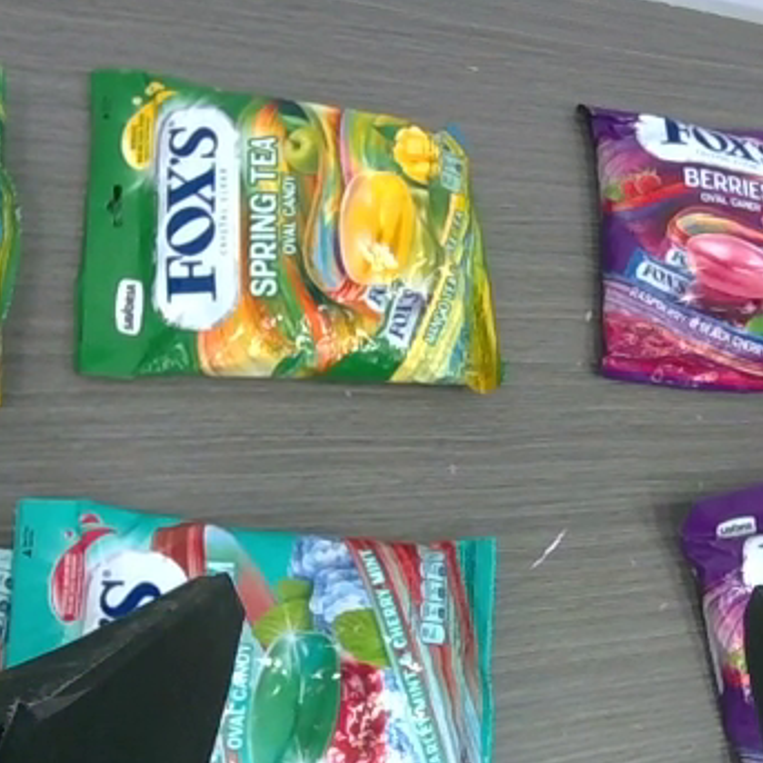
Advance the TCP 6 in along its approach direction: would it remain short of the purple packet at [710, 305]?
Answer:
yes
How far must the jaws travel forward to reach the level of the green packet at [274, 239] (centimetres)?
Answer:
about 22.4 cm
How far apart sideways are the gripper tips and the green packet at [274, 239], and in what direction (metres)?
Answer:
left: 0.090 m
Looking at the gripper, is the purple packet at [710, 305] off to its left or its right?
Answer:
right
